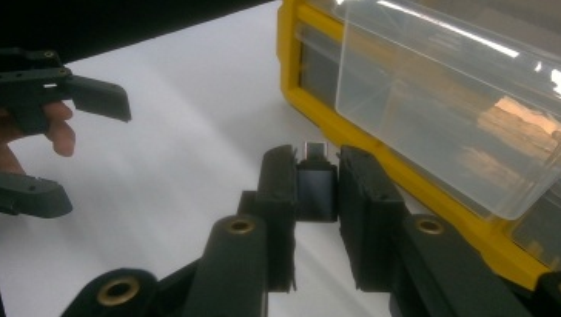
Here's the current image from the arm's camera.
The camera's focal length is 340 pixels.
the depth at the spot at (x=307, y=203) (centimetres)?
9.2 cm

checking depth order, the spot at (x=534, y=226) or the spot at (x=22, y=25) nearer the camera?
the spot at (x=534, y=226)

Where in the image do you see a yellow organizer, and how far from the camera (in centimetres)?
(x=307, y=80), 36.8 cm

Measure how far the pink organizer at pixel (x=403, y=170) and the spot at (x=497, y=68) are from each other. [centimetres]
pink organizer not found

